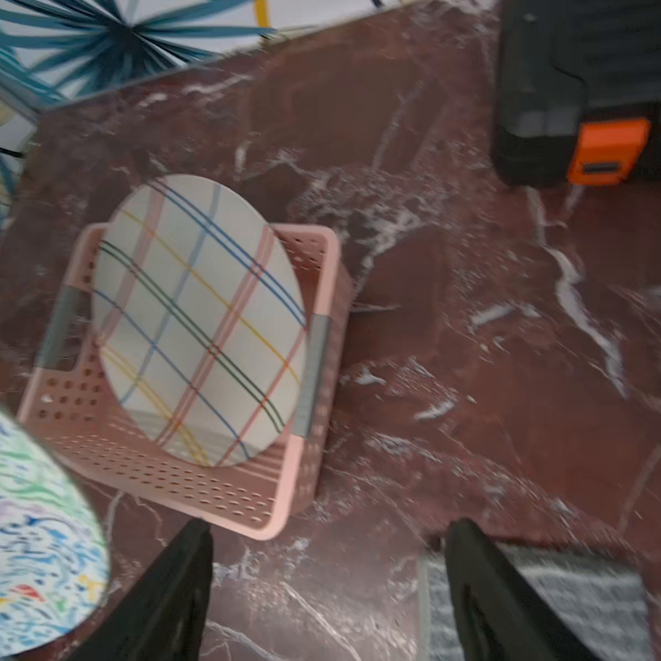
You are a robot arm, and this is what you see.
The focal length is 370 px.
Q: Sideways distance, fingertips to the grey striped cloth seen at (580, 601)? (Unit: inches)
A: Right 5.9 in.
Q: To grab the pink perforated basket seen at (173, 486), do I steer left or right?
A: Left.
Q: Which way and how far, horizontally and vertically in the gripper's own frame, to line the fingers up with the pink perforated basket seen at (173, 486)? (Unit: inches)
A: Left 5.0 in, then down 6.1 in.
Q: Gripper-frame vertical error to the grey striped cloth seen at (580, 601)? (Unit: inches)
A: Down 5.8 in.
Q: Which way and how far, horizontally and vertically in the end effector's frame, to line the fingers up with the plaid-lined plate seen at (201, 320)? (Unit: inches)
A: Left 4.7 in, then down 2.5 in.
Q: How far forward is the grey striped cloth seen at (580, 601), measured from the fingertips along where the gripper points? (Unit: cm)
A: Around 6.7 cm.
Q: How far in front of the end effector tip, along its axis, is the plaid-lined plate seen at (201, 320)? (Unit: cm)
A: Around 24.9 cm.
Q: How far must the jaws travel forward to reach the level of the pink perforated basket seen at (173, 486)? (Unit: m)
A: Around 0.151 m.
